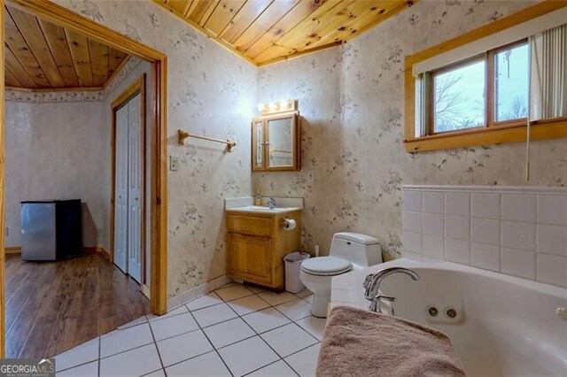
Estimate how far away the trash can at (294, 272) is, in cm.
232.0
